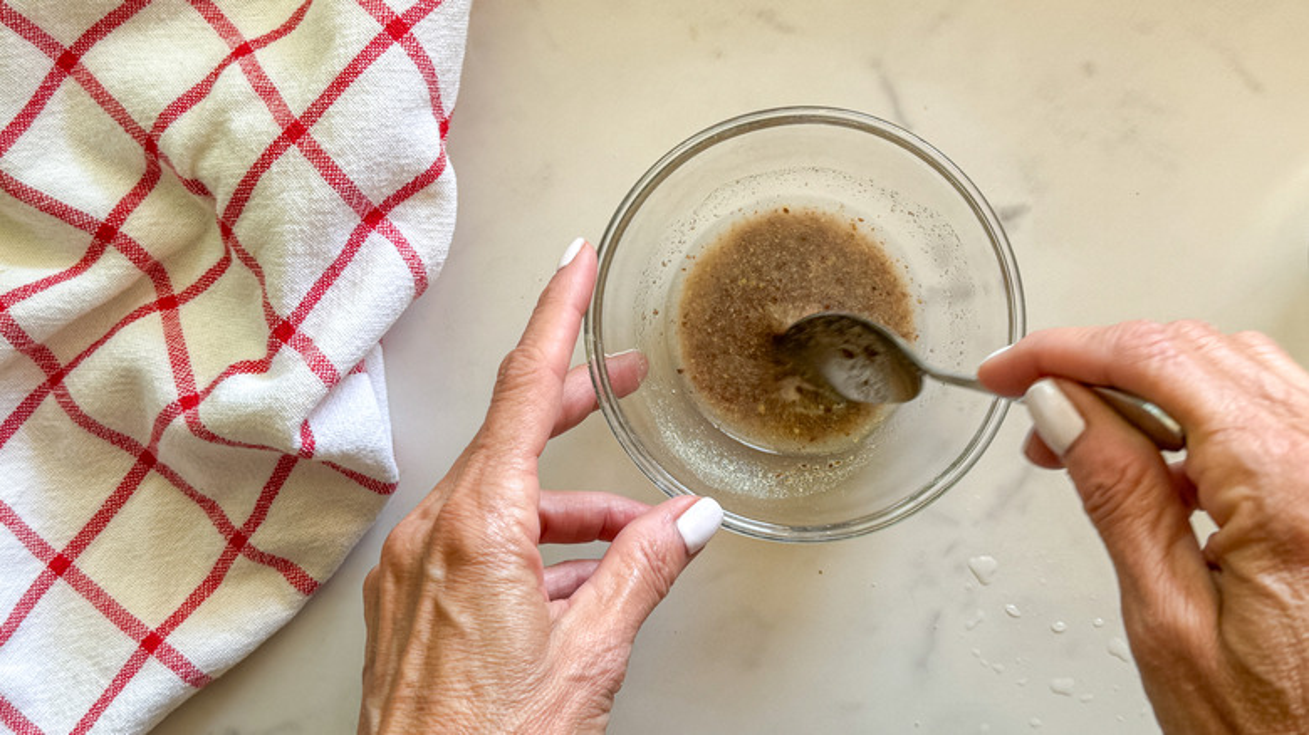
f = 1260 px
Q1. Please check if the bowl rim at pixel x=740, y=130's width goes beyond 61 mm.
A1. Yes

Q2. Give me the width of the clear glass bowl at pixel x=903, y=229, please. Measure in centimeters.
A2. About 16.1 cm across.

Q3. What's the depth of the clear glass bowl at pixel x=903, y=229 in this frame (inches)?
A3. Looks like 18.9 in.

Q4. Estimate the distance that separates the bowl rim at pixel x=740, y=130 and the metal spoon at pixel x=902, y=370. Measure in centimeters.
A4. Just about 10.2 cm.

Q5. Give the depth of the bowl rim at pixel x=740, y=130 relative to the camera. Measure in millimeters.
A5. The depth is 447 mm.

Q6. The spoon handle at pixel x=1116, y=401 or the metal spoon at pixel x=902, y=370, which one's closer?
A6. The spoon handle, by the look of it.

